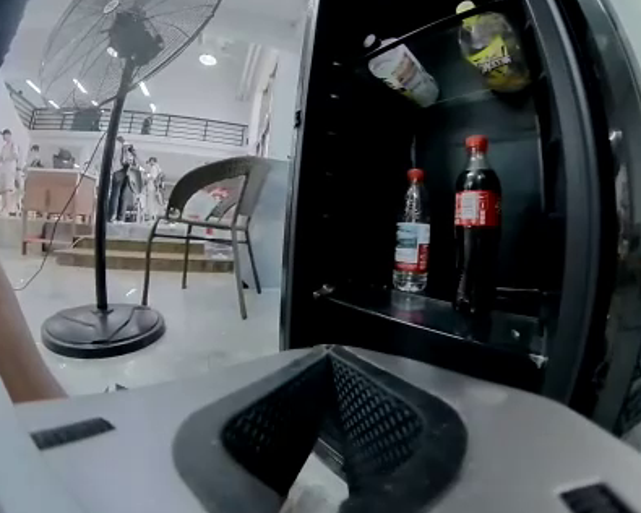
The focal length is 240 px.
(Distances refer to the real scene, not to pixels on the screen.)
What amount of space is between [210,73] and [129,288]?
26.964 feet

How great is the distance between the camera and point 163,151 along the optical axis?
6.639m

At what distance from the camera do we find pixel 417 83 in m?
0.423

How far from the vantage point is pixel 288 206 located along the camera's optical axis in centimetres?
37.6

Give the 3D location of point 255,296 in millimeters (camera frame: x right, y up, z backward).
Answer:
(-369, -229, -1372)

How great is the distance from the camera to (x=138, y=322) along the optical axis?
70.4cm

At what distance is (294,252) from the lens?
0.368 metres

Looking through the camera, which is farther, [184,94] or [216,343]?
[184,94]

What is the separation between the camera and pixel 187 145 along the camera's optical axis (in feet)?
22.901

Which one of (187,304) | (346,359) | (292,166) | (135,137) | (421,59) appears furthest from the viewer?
(135,137)

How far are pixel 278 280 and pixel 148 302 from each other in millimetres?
797

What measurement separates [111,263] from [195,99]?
7.389m

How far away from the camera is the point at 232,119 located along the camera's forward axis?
278.95 inches

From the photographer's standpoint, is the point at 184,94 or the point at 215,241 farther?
the point at 184,94

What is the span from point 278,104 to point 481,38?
389.4 cm

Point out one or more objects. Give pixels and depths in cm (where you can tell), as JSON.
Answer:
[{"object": "fridge shelves", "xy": [437, 310], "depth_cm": 31.7}, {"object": "chair", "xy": [205, 213]}]

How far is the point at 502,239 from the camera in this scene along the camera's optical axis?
16.03 inches

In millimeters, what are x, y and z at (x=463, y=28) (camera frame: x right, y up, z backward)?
(244, 384, -272)
